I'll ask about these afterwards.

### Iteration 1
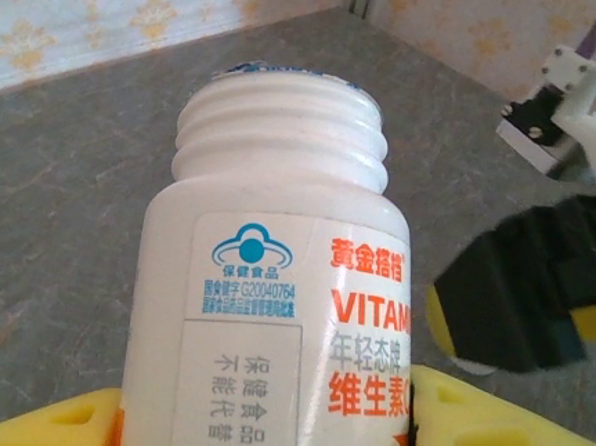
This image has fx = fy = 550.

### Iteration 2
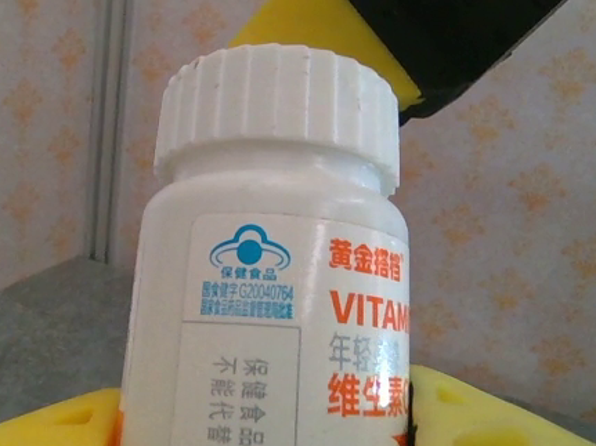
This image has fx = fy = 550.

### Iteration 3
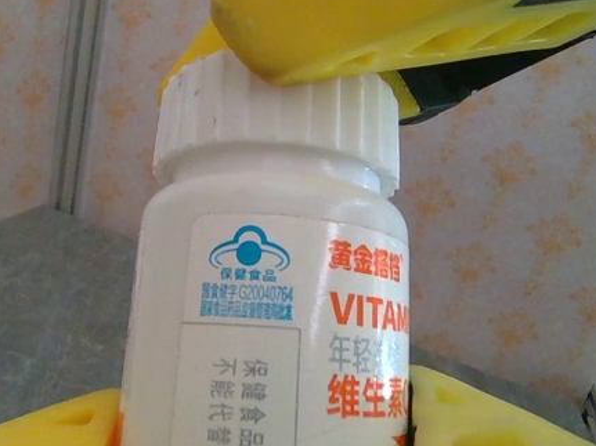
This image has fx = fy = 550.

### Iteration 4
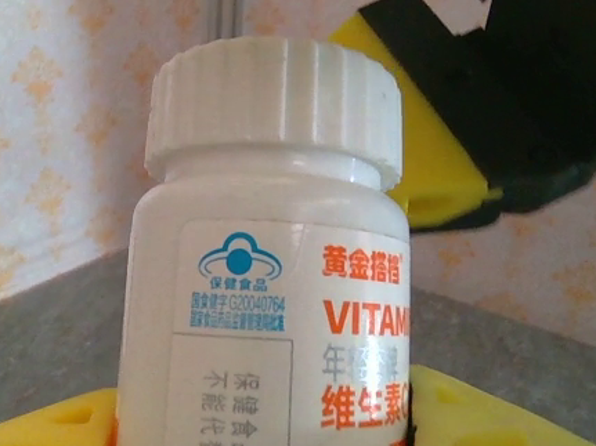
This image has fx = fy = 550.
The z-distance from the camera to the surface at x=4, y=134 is 502 mm.
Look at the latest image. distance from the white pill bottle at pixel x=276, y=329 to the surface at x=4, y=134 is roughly 528 mm
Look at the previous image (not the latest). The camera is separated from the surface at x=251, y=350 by 65 mm.
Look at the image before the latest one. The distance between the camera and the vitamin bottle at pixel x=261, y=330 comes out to 66 mm.
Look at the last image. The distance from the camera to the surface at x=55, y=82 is 536 mm.
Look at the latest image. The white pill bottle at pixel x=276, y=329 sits 65 mm from the camera.
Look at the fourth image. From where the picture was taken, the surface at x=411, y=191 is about 117 mm away.
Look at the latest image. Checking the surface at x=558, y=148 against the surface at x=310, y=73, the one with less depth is the surface at x=310, y=73.
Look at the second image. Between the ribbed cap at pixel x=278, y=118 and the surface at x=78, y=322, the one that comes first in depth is the ribbed cap at pixel x=278, y=118.
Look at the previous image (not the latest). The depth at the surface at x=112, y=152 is 738 mm.
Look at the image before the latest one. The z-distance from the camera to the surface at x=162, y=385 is 67 mm.
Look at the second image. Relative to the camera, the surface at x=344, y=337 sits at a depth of 67 mm.
